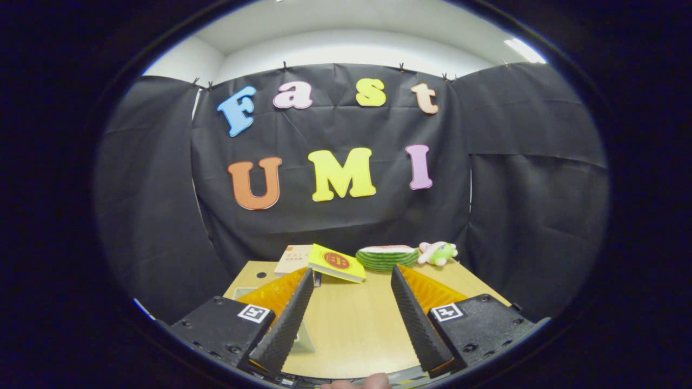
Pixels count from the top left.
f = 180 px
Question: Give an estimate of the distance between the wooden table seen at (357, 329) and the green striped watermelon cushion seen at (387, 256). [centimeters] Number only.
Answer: 38.8

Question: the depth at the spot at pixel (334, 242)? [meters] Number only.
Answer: 1.003

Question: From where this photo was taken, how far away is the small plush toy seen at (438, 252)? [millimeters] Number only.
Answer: 750

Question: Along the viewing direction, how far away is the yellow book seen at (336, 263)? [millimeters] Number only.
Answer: 727

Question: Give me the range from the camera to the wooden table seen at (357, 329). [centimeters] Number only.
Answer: 42.8

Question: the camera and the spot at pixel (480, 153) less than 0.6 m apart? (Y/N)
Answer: N

